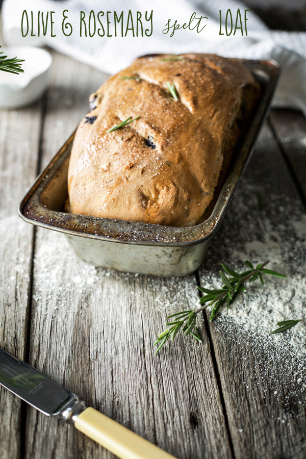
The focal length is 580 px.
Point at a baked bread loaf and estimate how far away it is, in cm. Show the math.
Position in the image: (159, 139)
Edges: (81, 214), (239, 62)
Apparent size = sqrt((239 - 81)^2 + (214 - 62)^2) = 219 px
True size: about 15.9 cm
Distance from the camera = focal length * true size / apparent size = 580 * 15.9 / 219 = 42.1 cm
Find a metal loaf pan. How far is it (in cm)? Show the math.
Position in the image: (141, 235)
Edges: (71, 243), (267, 112)
Apparent size = sqrt((267 - 71)^2 + (243 - 112)^2) = 236 px
True size: about 16.5 cm
Distance from the camera = focal length * true size / apparent size = 580 * 16.5 / 236 = 40.6 cm
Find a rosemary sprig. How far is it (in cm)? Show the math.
Position in the image: (214, 300)
Edges: (154, 343), (268, 261)
Apparent size = sqrt((268 - 154)^2 + (343 - 261)^2) = 140 px
True size: about 10.1 cm
Distance from the camera = focal length * true size / apparent size = 580 * 10.1 / 140 = 41.8 cm
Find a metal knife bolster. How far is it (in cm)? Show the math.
Position in the image: (71, 410)
Edges: (61, 419), (82, 400)
Apparent size = sqrt((82 - 61)^2 + (419 - 400)^2) = 28 px
True size: about 1.7 cm
Distance from the camera = focal length * true size / apparent size = 580 * 1.7 / 28 = 35.2 cm
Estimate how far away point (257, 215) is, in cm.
50.0
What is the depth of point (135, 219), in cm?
40.5
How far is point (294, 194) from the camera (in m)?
0.522
